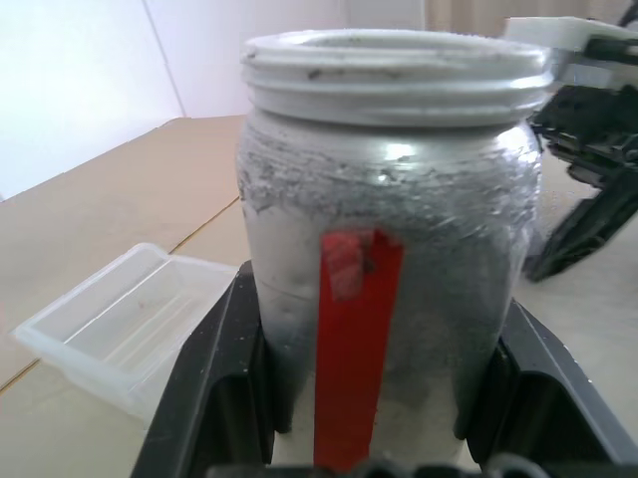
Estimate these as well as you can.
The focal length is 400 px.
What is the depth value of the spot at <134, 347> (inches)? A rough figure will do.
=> Around 9 in.
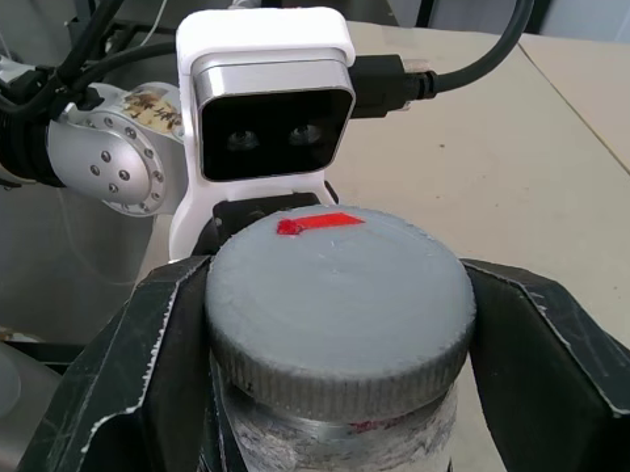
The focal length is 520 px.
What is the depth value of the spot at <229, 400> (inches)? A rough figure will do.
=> Around 3 in.
